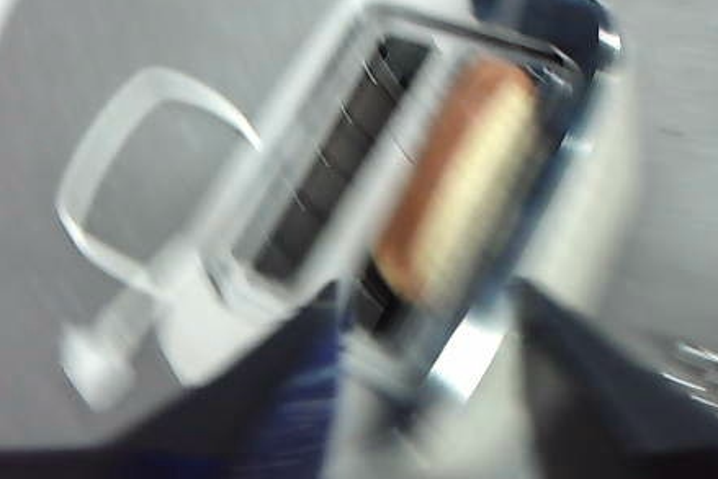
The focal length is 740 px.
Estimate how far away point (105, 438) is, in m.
0.53
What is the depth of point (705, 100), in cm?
49.6
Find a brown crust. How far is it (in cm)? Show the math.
Pixel: (488, 74)
Edges: (386, 281), (506, 63)
Size in pixels = sqrt((506 - 386)^2 + (281 - 63)^2) = 249 px
True size: about 11.4 cm
Distance from the camera = focal length * true size / size in pixels = 740 * 11.4 / 249 = 33.9 cm
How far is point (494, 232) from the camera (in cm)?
31.1
